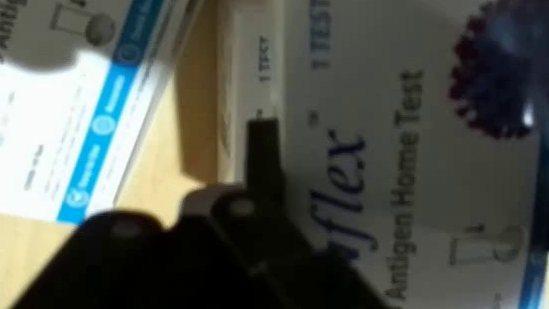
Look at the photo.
Question: How far from the camera would you say the held Flowflex box at 428,120 is in cm?
Answer: 14.5 centimetres from the camera.

Question: How far from the camera would you say point 333,226 is in cm?
Answer: 15.8 centimetres from the camera.

Question: How far from the camera would you say point 518,306 is in cm?
Answer: 16.9 centimetres from the camera.

Question: How far from the camera would you say point 310,163 is in cm?
Answer: 15.1 centimetres from the camera.

